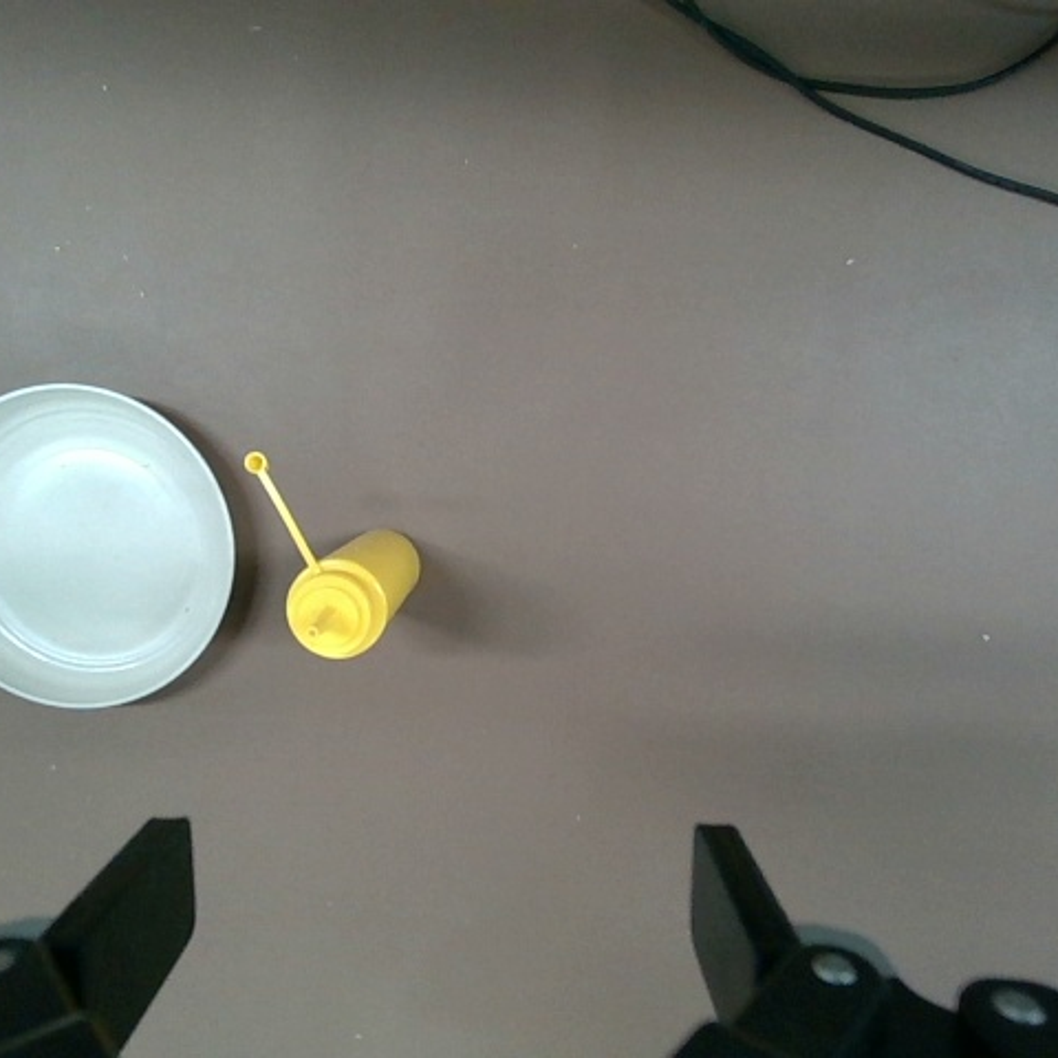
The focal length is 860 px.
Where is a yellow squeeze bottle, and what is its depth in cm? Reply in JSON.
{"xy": [347, 594], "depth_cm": 39.6}
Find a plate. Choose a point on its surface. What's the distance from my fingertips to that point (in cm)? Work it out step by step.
Where the fingertips would meet: pixel (449, 843), depth ≈ 16.4 cm
Plate: pixel (71, 541), depth ≈ 53.1 cm
Ahead = object depth − fingertip depth = 53.1 − 16.4 = 36.7 cm
Right of the fingertips ≈ -26.1 cm
Down from the fingertips ≈ -5.4 cm
Straight-line distance = √(ahead² + right² + down²) = √(36.7² + (-26.1)² + (-5.4)²) = 45.4 cm
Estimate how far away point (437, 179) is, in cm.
51.1
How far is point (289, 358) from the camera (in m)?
0.523
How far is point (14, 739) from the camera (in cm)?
55.2
